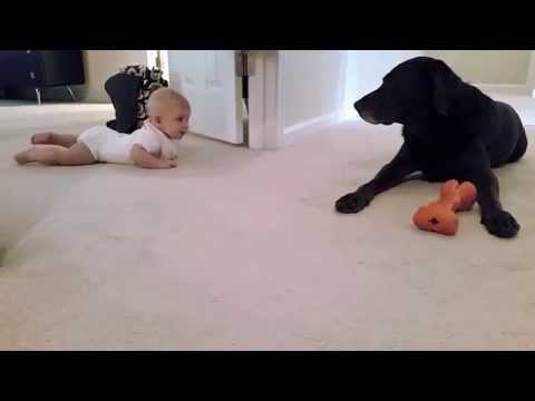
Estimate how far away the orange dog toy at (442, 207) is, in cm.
106.1
